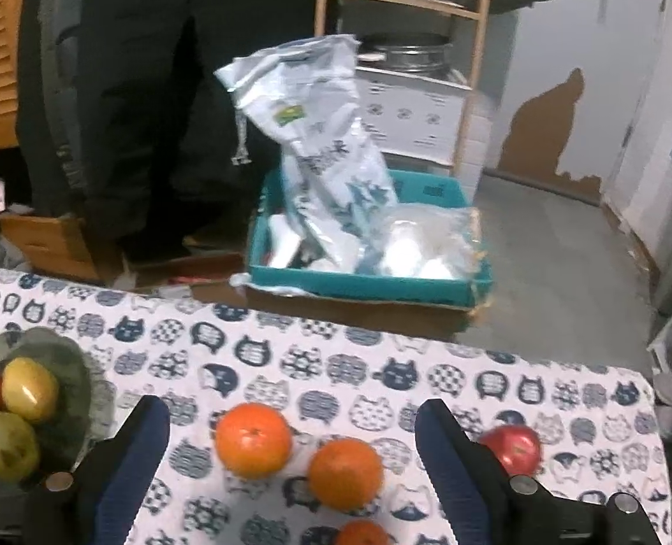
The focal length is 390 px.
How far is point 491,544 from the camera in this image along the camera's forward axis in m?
0.060

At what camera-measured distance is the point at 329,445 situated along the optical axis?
0.297 m

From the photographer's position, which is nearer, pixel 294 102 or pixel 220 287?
pixel 294 102

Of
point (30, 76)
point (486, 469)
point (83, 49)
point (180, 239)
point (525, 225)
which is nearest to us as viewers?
point (486, 469)

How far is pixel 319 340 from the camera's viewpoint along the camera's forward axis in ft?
1.317

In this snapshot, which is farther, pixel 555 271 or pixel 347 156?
pixel 555 271

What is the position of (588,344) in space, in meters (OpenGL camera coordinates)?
(0.737, -0.189, -0.953)

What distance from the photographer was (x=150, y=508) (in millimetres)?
252

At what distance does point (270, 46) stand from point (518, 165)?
1.340 meters

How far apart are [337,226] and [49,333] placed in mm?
417

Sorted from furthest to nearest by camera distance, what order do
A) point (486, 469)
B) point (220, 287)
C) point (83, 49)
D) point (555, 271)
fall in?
point (555, 271)
point (220, 287)
point (83, 49)
point (486, 469)

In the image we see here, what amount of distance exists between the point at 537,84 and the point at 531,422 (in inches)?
55.60

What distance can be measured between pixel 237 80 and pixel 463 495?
501 mm

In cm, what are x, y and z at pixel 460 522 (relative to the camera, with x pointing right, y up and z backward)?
(3.0, -5.6, -7.4)

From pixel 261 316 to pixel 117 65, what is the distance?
0.398 meters

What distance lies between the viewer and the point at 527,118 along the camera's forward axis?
1383 millimetres

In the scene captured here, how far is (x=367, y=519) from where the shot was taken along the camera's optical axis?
0.269 metres

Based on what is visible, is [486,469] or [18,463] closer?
[486,469]

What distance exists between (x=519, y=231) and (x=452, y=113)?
2.614 feet

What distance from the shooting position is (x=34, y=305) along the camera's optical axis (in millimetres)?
398

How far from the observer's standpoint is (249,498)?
290 mm

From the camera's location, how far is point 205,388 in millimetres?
348

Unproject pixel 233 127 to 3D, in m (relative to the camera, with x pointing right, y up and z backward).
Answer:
(-0.151, 0.224, -0.556)
